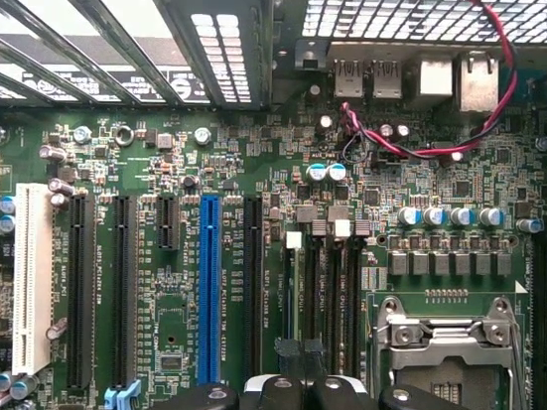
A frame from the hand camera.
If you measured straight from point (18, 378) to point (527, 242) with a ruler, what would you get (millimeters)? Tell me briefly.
Around 258 millimeters, point to point.
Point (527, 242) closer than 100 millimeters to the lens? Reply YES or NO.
NO
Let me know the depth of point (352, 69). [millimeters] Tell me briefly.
Roughly 178 millimeters from the viewpoint.
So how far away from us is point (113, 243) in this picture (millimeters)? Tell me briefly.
About 189 millimeters.
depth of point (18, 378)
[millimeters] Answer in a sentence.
It's 186 millimeters away.
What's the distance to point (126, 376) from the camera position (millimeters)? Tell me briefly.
About 184 millimeters.
